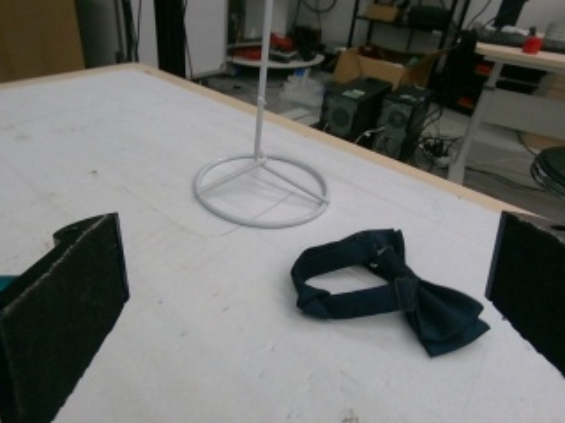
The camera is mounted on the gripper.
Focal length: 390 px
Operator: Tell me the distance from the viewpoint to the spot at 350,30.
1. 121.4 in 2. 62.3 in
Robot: 1
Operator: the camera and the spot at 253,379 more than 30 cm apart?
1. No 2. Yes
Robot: 1
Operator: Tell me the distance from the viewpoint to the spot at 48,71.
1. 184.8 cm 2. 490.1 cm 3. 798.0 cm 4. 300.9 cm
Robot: 1
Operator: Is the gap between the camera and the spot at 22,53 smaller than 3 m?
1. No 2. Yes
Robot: 2
